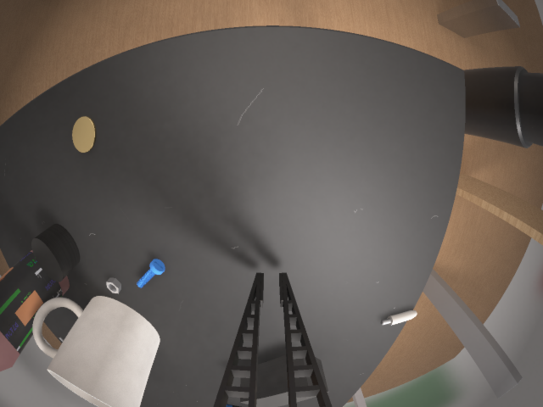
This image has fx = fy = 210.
Report the depth value at the bolt at (155, 269).
Answer: Approximately 0.128 metres
how far behind the spot at pixel (273, 275), depth-wise, is the plug at (399, 317)?
Answer: Approximately 0.026 metres
What's the z-distance of the block at (277, 382) from the camera?
Answer: Approximately 0.165 metres
